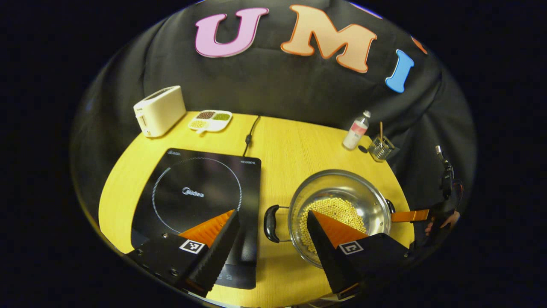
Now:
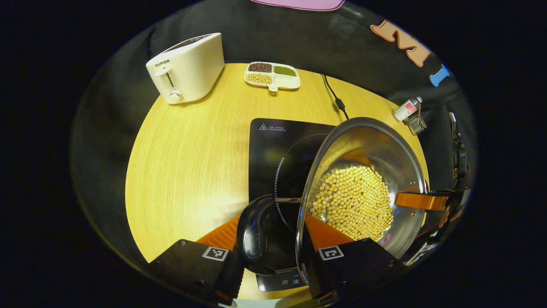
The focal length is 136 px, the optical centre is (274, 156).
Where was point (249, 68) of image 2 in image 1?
[197, 116]
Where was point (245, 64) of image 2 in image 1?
[197, 112]
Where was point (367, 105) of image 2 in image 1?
[299, 138]
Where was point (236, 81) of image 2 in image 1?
[185, 125]
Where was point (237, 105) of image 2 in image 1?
[176, 142]
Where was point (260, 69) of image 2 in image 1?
[204, 117]
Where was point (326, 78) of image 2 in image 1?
[261, 118]
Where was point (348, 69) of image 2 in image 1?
[281, 106]
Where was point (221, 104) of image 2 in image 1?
[169, 140]
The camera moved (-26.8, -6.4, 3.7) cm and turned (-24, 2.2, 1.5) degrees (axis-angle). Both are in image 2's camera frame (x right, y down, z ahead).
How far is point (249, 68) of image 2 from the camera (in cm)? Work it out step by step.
Match in image 1: (197, 116)
Lens distortion: too large to triangulate
Estimated depth ≈ 31.3 cm
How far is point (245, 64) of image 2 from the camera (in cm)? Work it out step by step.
Match in image 1: (197, 112)
Lens distortion: too large to triangulate
Estimated depth ≈ 34.2 cm
